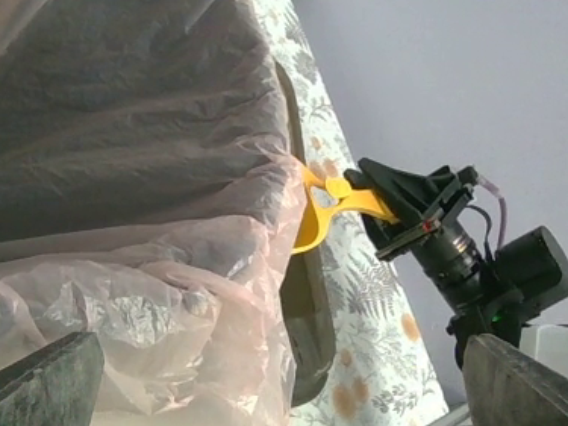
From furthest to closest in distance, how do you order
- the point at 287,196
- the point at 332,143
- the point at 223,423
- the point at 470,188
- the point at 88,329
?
the point at 332,143
the point at 470,188
the point at 287,196
the point at 223,423
the point at 88,329

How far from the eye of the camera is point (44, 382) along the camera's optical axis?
0.380 feet

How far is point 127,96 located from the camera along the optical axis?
0.301 m

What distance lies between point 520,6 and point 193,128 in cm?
74.8

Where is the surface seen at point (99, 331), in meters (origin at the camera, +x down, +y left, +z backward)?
(0.029, 0.045, -0.156)

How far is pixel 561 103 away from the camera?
85.3 centimetres

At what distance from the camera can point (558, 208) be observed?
853 mm

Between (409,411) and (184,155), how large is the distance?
23.98 inches

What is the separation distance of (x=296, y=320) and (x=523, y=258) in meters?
0.231

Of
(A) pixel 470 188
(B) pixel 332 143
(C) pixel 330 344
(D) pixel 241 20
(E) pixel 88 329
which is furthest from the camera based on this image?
(B) pixel 332 143

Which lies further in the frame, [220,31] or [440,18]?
[440,18]

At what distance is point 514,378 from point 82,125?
243 millimetres

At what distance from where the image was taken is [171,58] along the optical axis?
293 millimetres

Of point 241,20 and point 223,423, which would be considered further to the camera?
point 241,20

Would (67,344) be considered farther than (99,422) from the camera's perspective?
No

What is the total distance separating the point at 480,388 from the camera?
0.134 meters

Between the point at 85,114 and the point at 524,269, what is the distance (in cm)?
45.7

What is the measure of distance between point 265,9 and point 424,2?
0.763 feet

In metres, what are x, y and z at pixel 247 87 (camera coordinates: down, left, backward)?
(-0.051, 0.015, -0.273)

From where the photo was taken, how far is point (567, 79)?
851 millimetres

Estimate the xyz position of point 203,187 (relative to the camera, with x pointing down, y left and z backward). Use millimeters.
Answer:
(-10, 31, -255)

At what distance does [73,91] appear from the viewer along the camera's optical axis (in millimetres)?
311

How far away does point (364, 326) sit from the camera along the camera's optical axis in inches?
30.68
